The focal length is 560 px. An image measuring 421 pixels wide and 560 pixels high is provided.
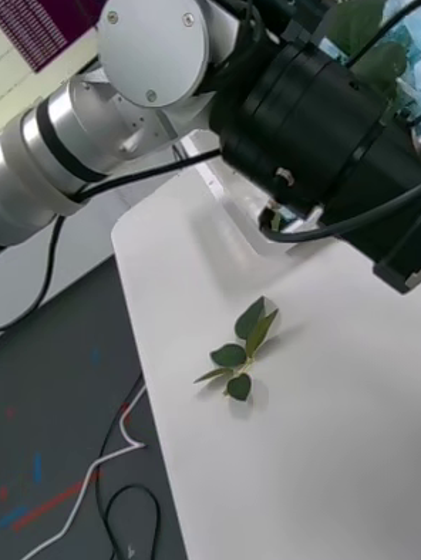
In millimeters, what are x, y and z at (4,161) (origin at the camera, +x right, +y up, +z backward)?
(-142, 81, -402)

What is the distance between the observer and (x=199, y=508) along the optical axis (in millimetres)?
516

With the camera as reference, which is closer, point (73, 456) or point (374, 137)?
point (374, 137)

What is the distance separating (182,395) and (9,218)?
12.01 inches

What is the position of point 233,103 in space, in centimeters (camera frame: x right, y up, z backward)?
(1.4, 10.1, -33.2)

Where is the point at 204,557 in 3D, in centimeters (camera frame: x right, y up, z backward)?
(-0.6, -24.8, -47.6)

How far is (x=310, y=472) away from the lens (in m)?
0.48

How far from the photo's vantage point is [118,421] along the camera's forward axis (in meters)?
1.89

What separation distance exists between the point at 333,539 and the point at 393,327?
21.4 centimetres

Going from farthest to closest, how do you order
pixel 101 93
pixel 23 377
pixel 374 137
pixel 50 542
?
pixel 23 377 > pixel 50 542 > pixel 101 93 > pixel 374 137

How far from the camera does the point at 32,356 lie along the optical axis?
2.53 metres

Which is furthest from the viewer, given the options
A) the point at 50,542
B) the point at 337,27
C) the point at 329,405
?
the point at 50,542

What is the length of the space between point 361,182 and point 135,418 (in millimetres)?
1660

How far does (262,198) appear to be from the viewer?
82.3 centimetres

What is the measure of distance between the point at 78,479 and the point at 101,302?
91.7 centimetres

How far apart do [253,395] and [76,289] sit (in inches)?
90.02

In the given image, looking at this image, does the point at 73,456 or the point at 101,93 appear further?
the point at 73,456

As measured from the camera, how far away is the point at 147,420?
181.5 cm

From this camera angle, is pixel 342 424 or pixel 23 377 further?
pixel 23 377

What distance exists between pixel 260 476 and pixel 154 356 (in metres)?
0.27

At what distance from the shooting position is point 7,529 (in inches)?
71.29

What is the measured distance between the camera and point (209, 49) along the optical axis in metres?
0.32

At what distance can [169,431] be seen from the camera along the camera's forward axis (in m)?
0.61
